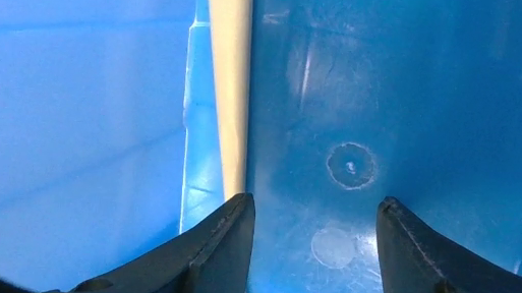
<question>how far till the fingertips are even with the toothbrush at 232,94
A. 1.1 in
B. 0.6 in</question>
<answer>A. 1.1 in</answer>
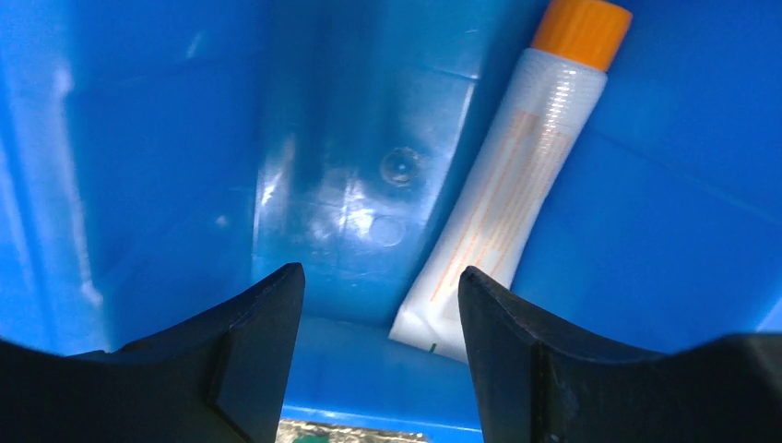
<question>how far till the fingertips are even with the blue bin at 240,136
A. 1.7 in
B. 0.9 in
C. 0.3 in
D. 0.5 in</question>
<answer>A. 1.7 in</answer>
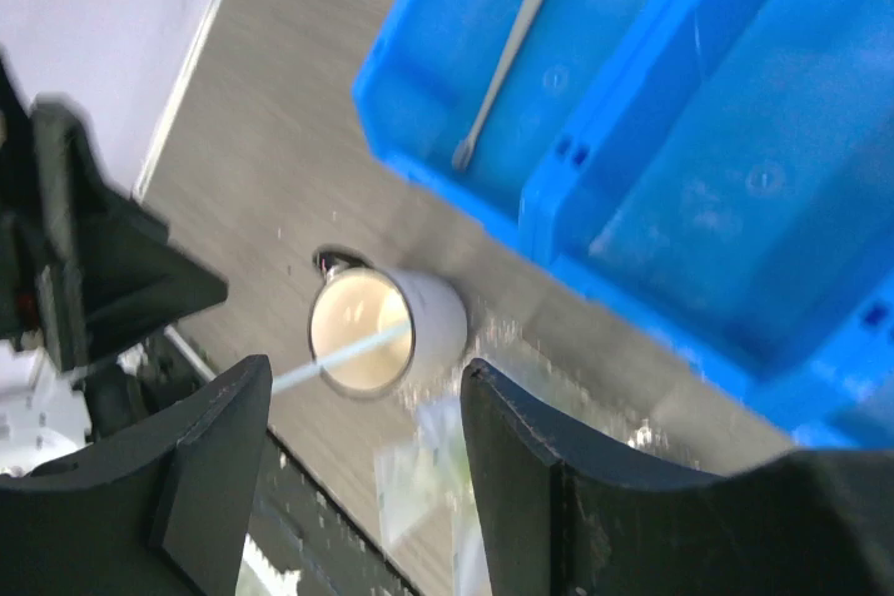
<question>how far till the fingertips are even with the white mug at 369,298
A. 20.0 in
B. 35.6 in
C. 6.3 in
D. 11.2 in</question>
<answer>C. 6.3 in</answer>
